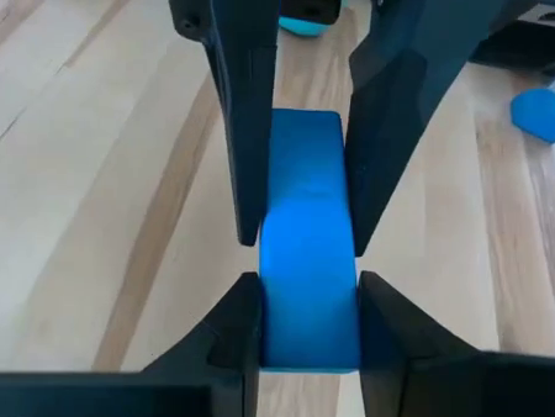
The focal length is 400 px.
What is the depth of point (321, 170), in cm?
10.0
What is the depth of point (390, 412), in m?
0.068
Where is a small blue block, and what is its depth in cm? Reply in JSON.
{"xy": [538, 112], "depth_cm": 29.6}
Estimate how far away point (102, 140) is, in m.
0.184
